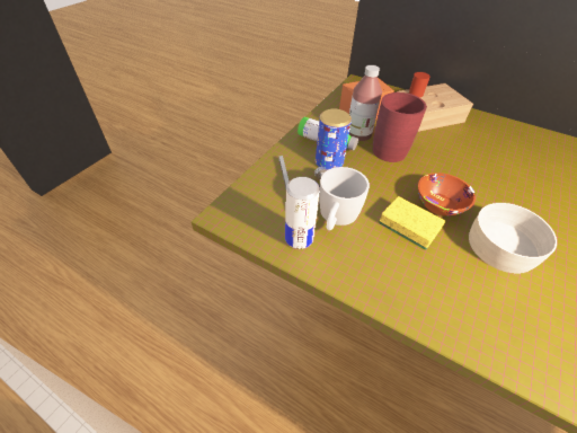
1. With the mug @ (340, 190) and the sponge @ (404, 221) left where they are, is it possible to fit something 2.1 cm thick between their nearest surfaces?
yep
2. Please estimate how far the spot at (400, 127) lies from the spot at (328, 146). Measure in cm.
15.9
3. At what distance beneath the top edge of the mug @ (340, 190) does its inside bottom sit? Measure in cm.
7.5
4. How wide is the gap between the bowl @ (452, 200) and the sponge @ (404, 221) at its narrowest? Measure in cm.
1.5
